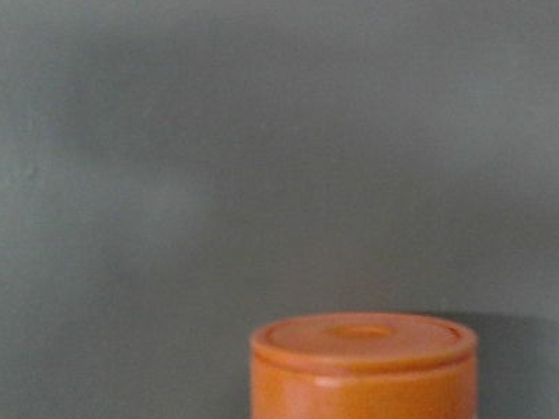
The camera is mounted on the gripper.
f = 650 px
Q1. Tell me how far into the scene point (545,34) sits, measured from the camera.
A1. ~0.157 meters

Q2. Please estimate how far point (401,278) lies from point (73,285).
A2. ~0.078 meters

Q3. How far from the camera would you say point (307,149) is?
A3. ~0.155 meters

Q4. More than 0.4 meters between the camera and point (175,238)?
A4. no

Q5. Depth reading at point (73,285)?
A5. ~0.152 meters

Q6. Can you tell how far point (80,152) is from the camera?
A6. ~0.151 meters

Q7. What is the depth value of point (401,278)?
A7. ~0.157 meters

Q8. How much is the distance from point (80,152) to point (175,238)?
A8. ~0.029 meters

